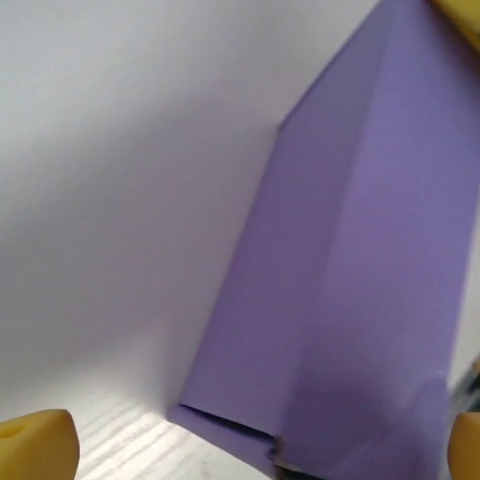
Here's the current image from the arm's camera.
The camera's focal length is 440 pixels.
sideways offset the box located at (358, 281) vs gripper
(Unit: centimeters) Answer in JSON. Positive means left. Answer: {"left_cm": -2.0}
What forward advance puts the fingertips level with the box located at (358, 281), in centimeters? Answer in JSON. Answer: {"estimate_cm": 2.3}
